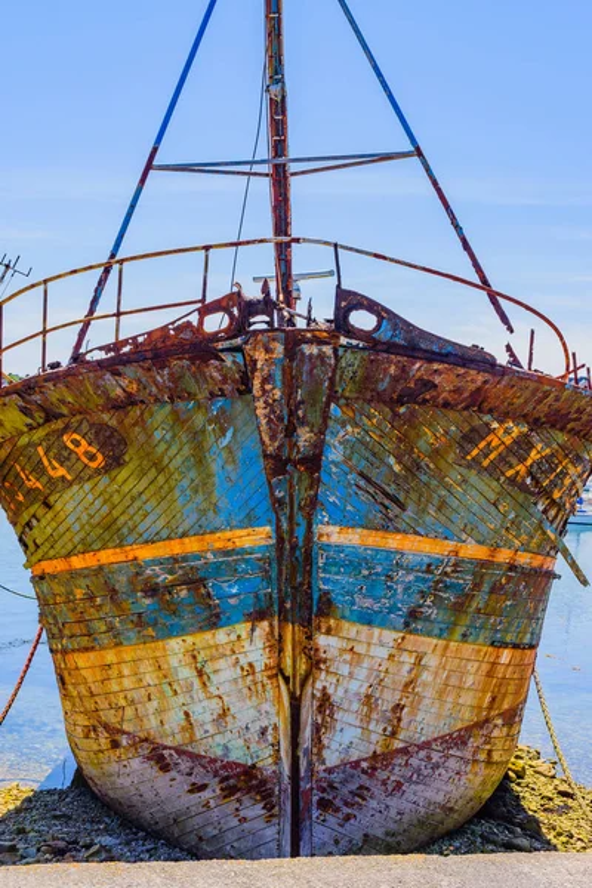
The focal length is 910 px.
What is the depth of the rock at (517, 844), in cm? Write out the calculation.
Edges: (501, 844), (531, 846)
True size ≈ 20.1 cm
Size in pixels = sqrt((531 - 501)^2 + (846 - 844)^2) = 30 px
Distance = focal length * true size / size in pixels = 910 * 20.1 / 30 = 609.7 cm
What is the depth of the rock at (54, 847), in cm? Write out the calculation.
Edges: (40, 848), (68, 848)
True size ≈ 17.1 cm
Size in pixels = 68 - 40 = 28 px
Distance = focal length * true size / size in pixels = 910 * 17.1 / 28 = 555.8 cm
